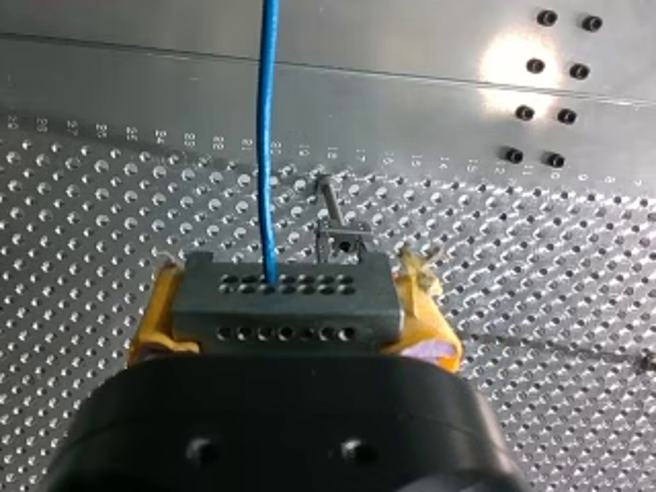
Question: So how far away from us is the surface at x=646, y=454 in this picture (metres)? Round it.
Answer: 0.55 m

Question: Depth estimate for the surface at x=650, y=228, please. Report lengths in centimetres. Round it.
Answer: 47 cm

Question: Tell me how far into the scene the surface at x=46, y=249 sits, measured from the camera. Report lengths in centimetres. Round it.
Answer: 44 cm

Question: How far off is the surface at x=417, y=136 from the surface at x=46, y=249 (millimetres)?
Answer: 281 mm

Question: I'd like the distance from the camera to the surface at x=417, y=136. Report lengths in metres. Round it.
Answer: 0.44 m

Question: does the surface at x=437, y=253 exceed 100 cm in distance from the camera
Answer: No

